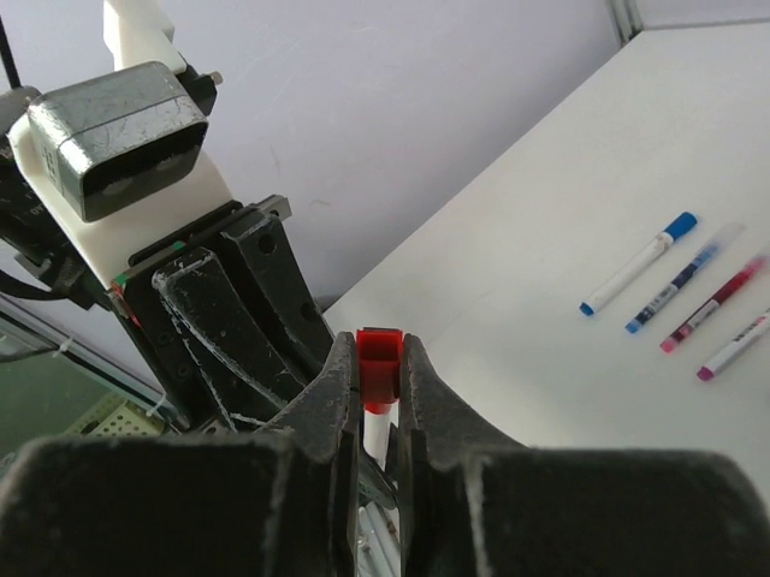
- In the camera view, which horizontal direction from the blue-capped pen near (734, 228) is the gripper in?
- left
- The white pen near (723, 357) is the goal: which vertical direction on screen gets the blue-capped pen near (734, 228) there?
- down
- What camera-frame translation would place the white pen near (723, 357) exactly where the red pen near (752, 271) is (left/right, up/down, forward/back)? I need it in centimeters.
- 5.1 cm to the right, then 6.9 cm up, then 3.6 cm forward
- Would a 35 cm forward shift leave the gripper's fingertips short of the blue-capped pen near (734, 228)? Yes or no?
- no
